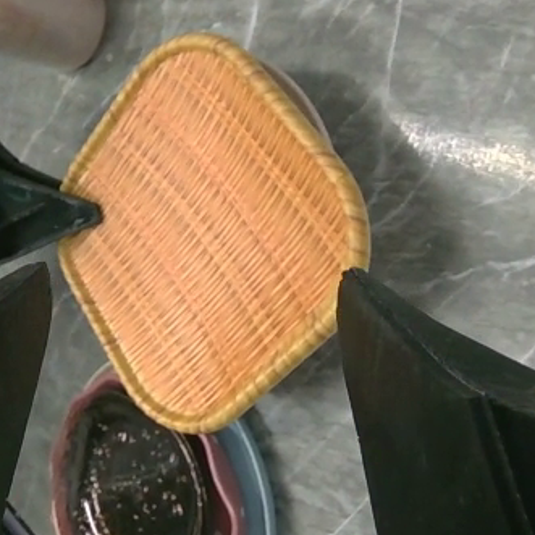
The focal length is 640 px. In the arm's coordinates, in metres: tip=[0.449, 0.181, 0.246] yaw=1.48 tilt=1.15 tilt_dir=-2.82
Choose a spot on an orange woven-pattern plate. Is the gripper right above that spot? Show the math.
Orange woven-pattern plate: pixel (206, 277)
Where the gripper would land: (509, 275)
Gap right in the image ≈ -0.143 m
Gap up in the image ≈ -0.001 m
Image right, in the arm's axes = (cos(yaw), sin(yaw)) = (cos(1.48), sin(1.48)) = (0.091, 0.996)
Image up, in the arm's axes = (-sin(yaw), cos(yaw)) = (-0.996, 0.091)
Move = gap right × image right + gap up × image up = -0.143 × (0.091, 0.996) + (-0.001) × (-0.996, 0.091) = (-0.012, -0.143) m
Goal = tip + move = (0.449, 0.181) + (-0.012, -0.143) = (0.437, 0.038) m
Distance to move = √((-0.012)² + (-0.143)²) = 0.144 m
Lined up (within 0.02 m)? 0.144 ≥ 0.02, so no
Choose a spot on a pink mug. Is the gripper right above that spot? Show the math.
Pink mug: pixel (8, 0)
Where the gripper would land: (509, 275)
Gap right in the image ≈ -0.311 m
Gap up in the image ≈ 0.203 m
Image right, in the arm's axes = (cos(yaw), sin(yaw)) = (cos(1.48), sin(1.48)) = (0.091, 0.996)
Image up, in the arm's axes = (-sin(yaw), cos(yaw)) = (-0.996, 0.091)
Move = gap right × image right + gap up × image up = -0.311 × (0.091, 0.996) + 0.203 × (-0.996, 0.091) = (-0.230, -0.291) m
Goal = tip + move = (0.449, 0.181) + (-0.230, -0.291) = (0.219, -0.110) m
Distance to move = √((-0.230)² + (-0.291)²) = 0.371 m
Lined up (within 0.02 m)? 0.371 ≥ 0.02, so no
